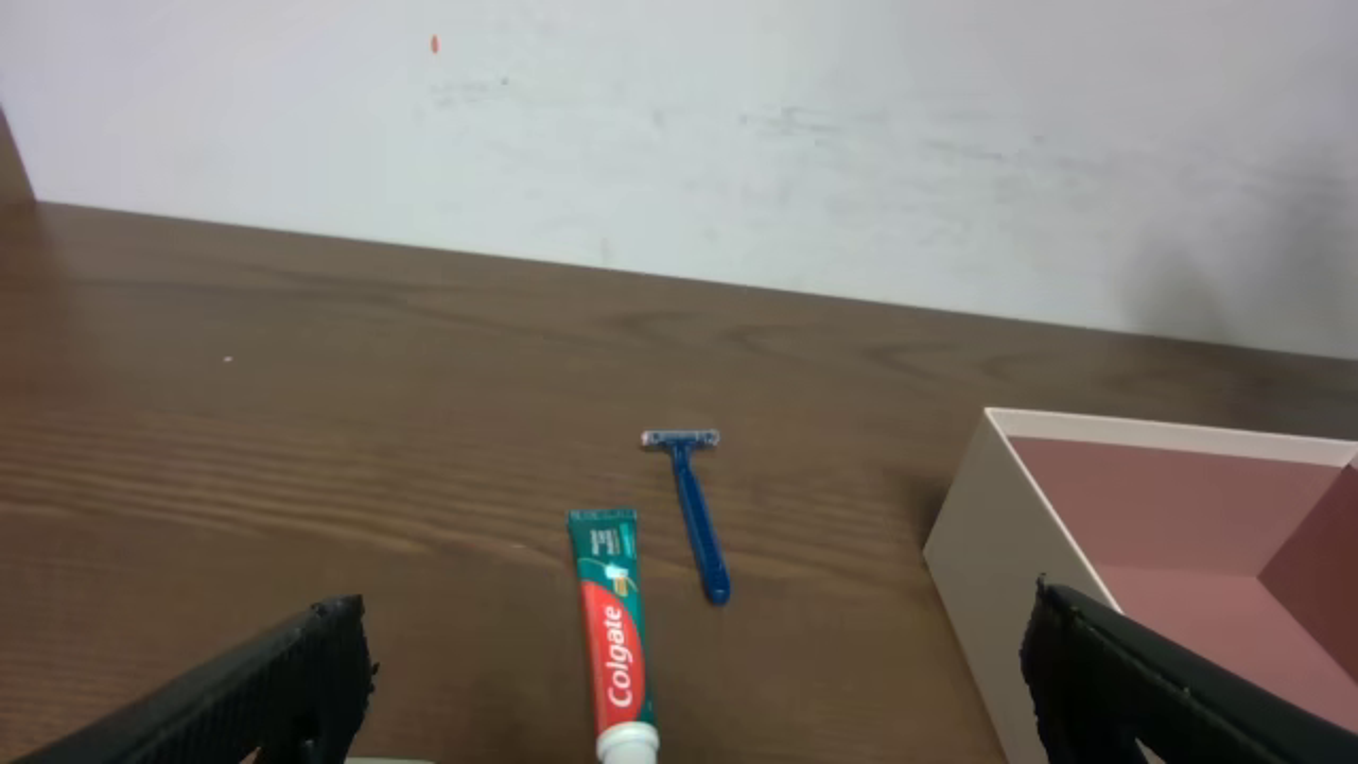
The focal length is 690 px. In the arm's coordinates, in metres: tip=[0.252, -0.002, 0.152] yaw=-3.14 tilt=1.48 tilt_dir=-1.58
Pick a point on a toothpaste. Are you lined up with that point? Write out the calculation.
Toothpaste: at (601, 527)
Where the gripper would land if lowered straight down: below the image
Gap right in the image ≈ -0.018 m
Gap up in the image ≈ 0.180 m
Image right, in the arm's axes = (cos(yaw), sin(yaw)) = (cos(-3.14), sin(-3.14)) = (-1.000, -0.002)
Image up, in the arm's axes = (-sin(yaw), cos(yaw)) = (0.002, -1.000)
Move = gap right × image right + gap up × image up = -0.018 × (-1.000, -0.002) + 0.180 × (0.002, -1.000) = (0.018, -0.180) m
Goal = tip + move = (0.252, -0.002) + (0.018, -0.180) = (0.270, -0.182) m
Distance to move = √(0.018² + (-0.180)²) = 0.181 m
Lined up (within 0.02 m)? 0.181 ≥ 0.02, so no
